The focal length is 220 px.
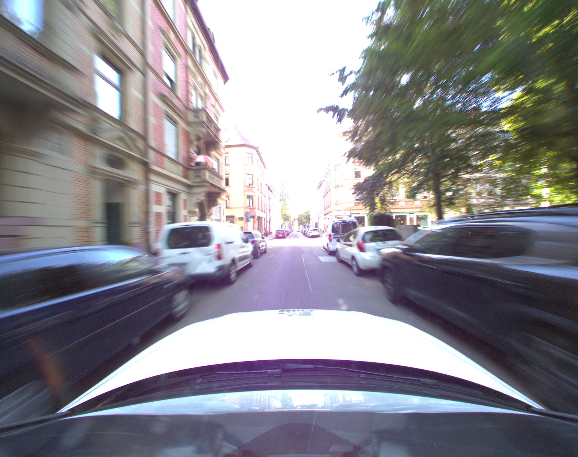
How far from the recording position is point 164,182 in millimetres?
10313

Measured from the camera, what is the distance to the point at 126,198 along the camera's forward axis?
324 inches

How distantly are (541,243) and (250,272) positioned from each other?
6862 millimetres

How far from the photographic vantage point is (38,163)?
517 cm

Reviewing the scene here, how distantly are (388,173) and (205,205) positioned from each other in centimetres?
1192

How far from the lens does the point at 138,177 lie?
8735mm

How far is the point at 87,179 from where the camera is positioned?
6.55m

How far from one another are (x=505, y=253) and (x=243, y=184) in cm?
3304

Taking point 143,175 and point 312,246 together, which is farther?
point 312,246

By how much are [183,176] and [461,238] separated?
1284 centimetres

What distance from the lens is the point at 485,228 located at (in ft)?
8.32

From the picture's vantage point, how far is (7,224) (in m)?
4.59

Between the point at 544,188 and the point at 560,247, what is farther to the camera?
the point at 544,188

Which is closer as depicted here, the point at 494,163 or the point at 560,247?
the point at 560,247

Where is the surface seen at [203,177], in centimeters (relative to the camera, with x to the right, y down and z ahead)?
(-528, -290, 1283)

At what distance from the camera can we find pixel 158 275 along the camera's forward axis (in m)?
3.28

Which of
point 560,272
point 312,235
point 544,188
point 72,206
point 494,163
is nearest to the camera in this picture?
point 560,272

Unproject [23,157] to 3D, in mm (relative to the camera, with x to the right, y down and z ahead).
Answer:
(-6164, -1575, 4940)

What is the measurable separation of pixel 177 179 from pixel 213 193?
4021 millimetres

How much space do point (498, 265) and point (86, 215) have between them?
937cm

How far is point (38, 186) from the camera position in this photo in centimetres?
517

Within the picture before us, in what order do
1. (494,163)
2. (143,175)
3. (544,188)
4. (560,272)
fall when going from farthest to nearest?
1. (494,163)
2. (544,188)
3. (143,175)
4. (560,272)

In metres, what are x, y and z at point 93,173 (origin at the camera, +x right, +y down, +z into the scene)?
(-6.18, -1.64, 6.69)
